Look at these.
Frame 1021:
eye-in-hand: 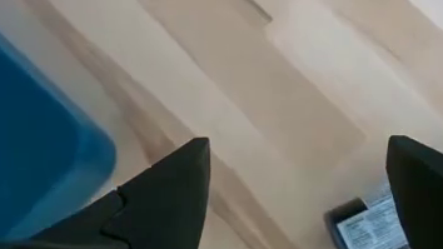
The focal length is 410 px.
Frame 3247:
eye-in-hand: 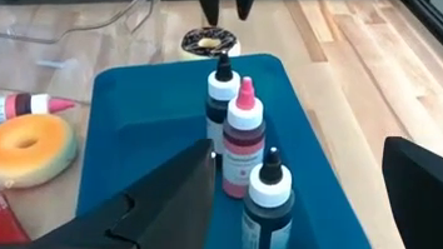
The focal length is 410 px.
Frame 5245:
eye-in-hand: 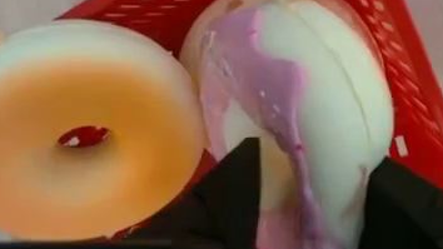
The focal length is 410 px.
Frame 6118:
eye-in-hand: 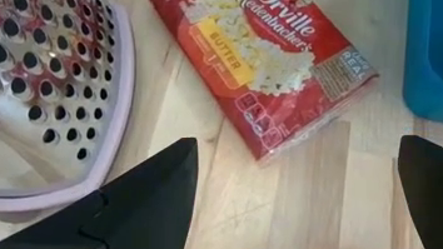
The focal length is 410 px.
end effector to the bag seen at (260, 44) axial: 19.1 cm.
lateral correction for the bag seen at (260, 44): Left.
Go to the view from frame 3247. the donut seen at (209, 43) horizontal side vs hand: Left.
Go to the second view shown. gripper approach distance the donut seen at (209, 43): 41.8 cm.
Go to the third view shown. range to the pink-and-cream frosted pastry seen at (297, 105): 8.5 cm.
